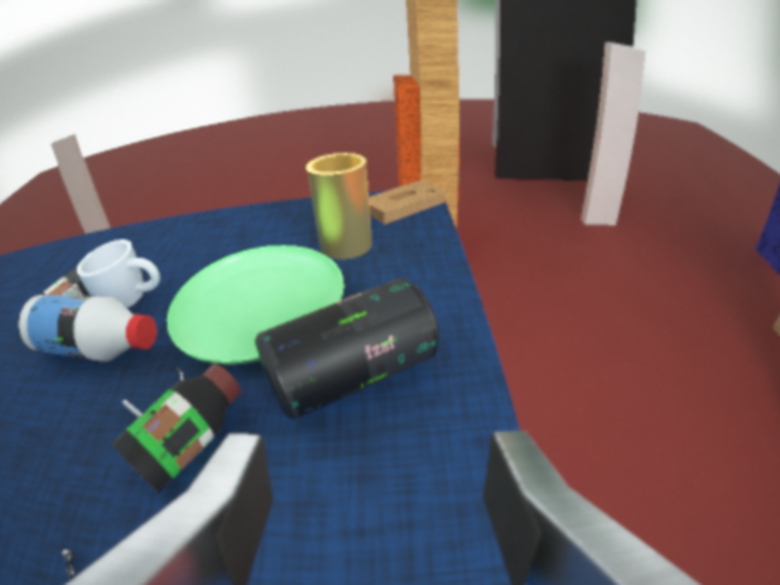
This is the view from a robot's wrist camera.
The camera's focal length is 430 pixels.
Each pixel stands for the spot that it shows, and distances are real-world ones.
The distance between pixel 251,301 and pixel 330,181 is 6 inches.
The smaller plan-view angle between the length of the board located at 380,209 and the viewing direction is 56°.
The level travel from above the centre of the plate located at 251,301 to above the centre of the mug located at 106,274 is 7 inches.
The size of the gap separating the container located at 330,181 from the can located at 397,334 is 5 inches.
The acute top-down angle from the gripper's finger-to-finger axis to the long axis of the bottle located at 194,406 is 57°.
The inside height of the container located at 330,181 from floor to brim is 4 inches.
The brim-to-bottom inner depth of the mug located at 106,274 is 2 inches.
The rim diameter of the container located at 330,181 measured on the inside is 2 inches.
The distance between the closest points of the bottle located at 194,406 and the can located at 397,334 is 1 inch.
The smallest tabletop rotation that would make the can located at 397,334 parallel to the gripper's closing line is 28°.
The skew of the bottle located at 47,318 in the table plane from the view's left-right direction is 8°.
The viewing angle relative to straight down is 53°.
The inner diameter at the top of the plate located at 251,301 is 7 inches.
